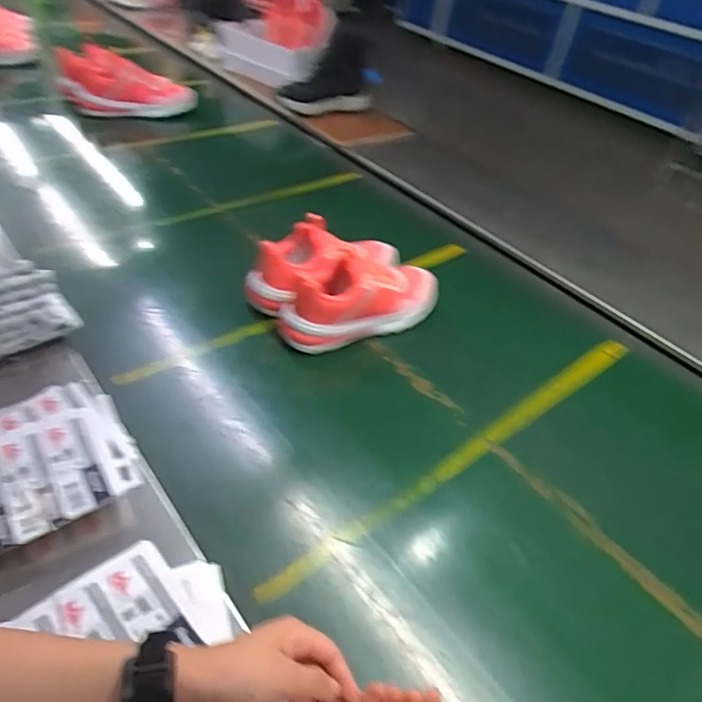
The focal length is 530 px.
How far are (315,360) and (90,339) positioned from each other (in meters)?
0.708

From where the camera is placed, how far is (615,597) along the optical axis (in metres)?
0.544

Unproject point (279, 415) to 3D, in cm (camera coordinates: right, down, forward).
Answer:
(-10.1, 9.1, 75.2)

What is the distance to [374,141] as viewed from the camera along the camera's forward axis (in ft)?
4.697

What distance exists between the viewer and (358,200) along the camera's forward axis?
1.108m

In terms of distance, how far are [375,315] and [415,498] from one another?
0.305 m

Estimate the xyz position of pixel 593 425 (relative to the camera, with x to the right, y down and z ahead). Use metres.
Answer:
(0.332, 0.102, 0.731)

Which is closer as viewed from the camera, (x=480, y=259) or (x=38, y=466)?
(x=38, y=466)

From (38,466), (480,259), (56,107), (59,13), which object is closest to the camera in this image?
(38,466)

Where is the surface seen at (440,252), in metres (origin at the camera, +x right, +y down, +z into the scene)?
(0.177, -0.195, 1.054)

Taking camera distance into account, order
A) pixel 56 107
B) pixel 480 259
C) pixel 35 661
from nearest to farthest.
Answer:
pixel 35 661, pixel 480 259, pixel 56 107

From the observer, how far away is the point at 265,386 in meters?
0.762

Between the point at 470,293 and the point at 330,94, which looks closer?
the point at 470,293

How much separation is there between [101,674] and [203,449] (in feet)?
1.018

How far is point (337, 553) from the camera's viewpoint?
0.563 m

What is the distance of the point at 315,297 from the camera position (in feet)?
2.441

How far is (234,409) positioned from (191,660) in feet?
1.158

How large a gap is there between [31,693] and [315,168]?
1376mm

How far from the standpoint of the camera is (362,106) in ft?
4.774

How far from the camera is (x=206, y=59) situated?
1.661 metres

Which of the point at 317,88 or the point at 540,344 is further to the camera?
the point at 317,88

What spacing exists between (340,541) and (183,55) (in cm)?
175.3

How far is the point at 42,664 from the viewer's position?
0.377 meters
